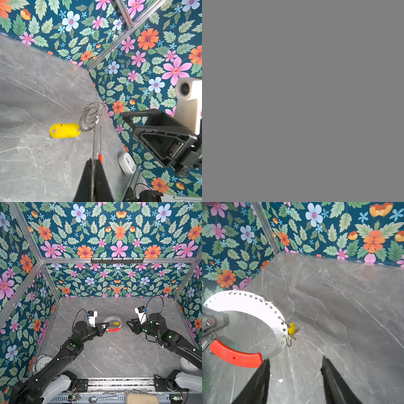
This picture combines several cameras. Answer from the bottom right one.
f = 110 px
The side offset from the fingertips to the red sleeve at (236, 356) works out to 8 centimeters left.
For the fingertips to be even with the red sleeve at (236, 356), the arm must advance 4 centimeters.
